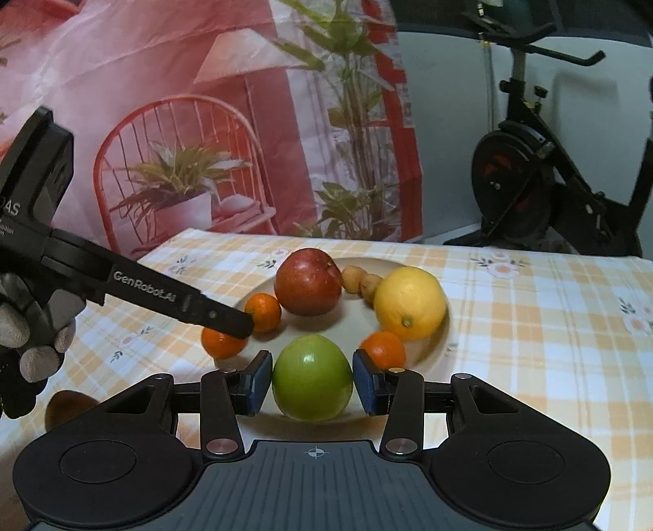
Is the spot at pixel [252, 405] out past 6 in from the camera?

no

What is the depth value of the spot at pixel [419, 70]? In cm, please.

~101.4 cm

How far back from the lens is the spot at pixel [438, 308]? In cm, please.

~20.4 cm

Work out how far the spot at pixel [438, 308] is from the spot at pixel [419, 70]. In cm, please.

~129.8 cm

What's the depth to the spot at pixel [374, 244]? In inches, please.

~16.0 in

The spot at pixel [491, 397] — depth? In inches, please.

~2.9 in

